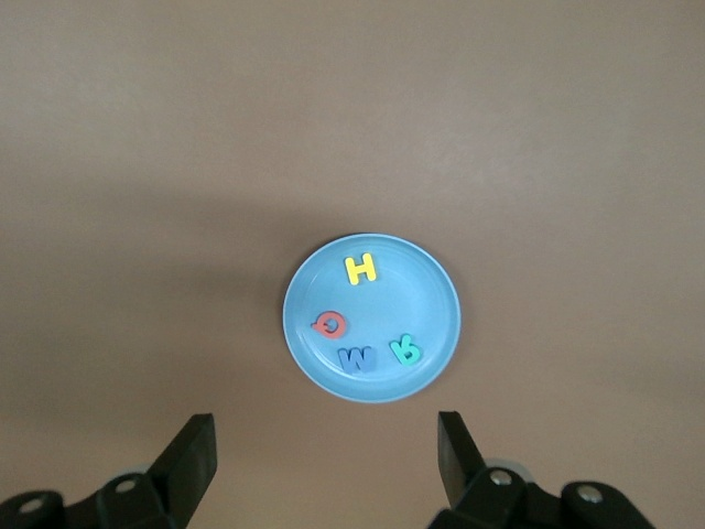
**How far sideways must you move the gripper to be aligned with the blue plate @ (372, 308), in cm?**
Right by 3.4 cm.

**What is the projected distance from the fingertips to the blue plate @ (372, 308) along the approach direction, in cm?**
~32.3 cm.

